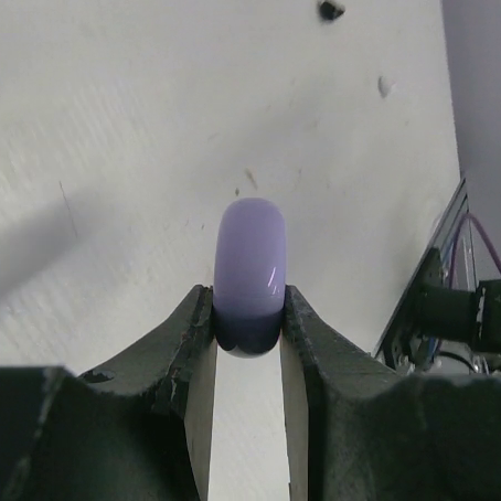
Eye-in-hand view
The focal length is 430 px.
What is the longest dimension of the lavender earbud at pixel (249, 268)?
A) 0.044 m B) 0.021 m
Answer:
A)
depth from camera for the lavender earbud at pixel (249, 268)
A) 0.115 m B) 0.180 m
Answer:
A)
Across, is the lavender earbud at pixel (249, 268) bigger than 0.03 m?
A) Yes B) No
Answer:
B)
